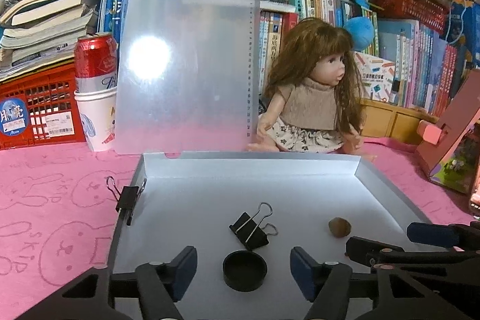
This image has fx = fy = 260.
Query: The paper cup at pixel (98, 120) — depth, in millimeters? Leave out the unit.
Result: 321
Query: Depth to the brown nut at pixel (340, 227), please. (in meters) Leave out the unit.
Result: 0.233
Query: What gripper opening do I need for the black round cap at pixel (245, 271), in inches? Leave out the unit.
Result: 1.3
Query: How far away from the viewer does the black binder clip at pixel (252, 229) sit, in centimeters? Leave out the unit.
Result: 21.8
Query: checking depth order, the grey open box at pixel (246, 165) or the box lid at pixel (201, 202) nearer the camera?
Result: box lid
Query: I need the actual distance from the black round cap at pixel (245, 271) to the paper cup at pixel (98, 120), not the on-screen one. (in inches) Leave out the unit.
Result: 12.0
